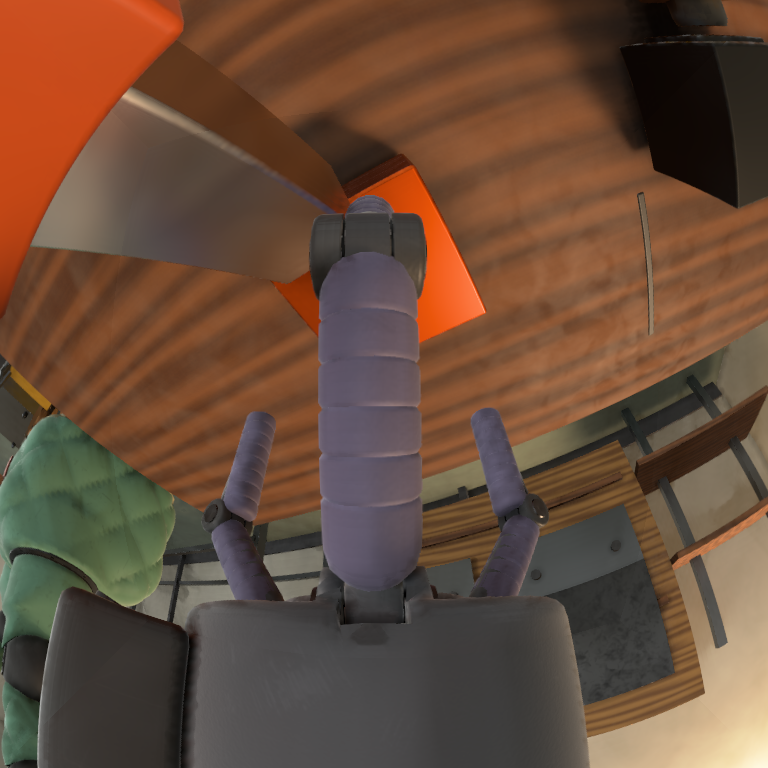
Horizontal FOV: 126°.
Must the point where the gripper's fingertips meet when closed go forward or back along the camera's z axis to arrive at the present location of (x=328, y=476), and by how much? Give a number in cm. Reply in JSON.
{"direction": "back", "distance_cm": 9.1}

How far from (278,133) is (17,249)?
0.066 meters

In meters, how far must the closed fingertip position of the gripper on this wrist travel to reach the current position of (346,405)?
0.092

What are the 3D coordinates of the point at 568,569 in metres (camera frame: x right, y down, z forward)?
(0.767, 0.771, 1.170)

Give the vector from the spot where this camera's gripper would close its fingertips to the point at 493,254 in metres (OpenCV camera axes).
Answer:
(0.081, -0.084, 0.092)

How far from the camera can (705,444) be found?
1153 mm

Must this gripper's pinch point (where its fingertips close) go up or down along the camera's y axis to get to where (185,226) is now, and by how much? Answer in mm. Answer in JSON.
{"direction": "up", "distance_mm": 26}

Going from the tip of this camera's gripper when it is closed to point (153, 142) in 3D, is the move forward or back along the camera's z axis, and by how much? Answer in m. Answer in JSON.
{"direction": "back", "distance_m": 0.098}

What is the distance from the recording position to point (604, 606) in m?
0.981

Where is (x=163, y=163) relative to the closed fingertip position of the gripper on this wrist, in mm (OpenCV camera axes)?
(-31, -29, -93)

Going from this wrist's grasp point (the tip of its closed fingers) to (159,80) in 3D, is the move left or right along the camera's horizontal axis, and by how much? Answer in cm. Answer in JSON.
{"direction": "left", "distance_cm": 2.9}

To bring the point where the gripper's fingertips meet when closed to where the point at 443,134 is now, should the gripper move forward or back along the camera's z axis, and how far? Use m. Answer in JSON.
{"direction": "forward", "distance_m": 0.037}

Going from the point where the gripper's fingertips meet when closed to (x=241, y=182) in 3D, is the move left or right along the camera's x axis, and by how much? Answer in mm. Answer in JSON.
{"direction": "left", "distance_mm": 23}

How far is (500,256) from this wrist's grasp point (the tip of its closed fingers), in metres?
0.152

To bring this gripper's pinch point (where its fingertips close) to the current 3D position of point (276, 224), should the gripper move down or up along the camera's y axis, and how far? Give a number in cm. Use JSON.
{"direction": "up", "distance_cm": 3.3}

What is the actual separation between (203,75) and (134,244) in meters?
0.037

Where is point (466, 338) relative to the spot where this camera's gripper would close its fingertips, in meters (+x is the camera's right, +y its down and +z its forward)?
(0.071, -0.030, 0.142)

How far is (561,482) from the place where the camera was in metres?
1.476

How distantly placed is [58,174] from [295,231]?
0.217 feet

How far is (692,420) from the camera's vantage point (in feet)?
5.168
